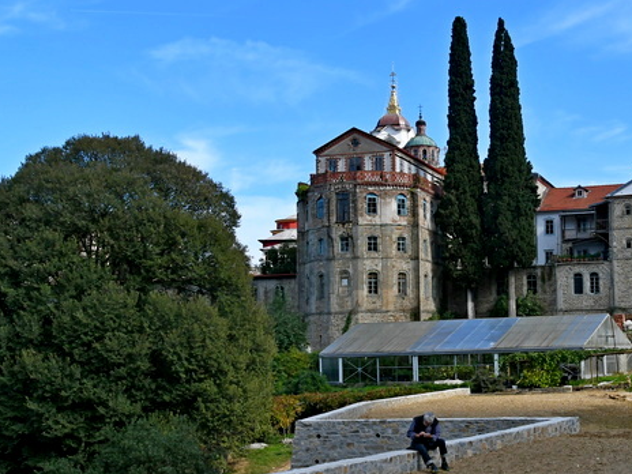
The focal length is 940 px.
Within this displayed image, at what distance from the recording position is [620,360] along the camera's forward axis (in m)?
44.5

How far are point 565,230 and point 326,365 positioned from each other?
87.2 ft

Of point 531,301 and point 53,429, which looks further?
point 531,301

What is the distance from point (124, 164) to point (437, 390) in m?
21.0

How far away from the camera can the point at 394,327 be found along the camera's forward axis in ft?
171

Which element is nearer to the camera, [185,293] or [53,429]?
[53,429]

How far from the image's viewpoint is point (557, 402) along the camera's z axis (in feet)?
103

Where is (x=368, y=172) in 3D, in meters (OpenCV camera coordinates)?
(3.73, -4.51, 66.65)

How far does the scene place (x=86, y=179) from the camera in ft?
78.9

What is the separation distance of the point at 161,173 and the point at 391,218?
1638 inches

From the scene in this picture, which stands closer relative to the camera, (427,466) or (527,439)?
(427,466)

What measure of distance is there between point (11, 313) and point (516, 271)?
48.8 meters

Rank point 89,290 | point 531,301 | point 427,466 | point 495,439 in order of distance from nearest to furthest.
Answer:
1. point 427,466
2. point 495,439
3. point 89,290
4. point 531,301

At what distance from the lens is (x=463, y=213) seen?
62928mm

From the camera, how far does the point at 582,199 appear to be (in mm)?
70372

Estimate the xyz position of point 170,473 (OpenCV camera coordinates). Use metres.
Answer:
(-2.84, 4.69, 19.11)

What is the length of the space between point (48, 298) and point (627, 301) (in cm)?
5113

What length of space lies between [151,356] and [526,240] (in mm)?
43913

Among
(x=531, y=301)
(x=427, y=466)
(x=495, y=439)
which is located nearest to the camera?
(x=427, y=466)

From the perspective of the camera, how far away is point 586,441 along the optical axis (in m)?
19.3

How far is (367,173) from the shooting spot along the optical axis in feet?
219

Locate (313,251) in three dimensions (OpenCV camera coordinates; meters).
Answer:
(-0.07, 1.06, 68.77)

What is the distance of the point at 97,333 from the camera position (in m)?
21.6
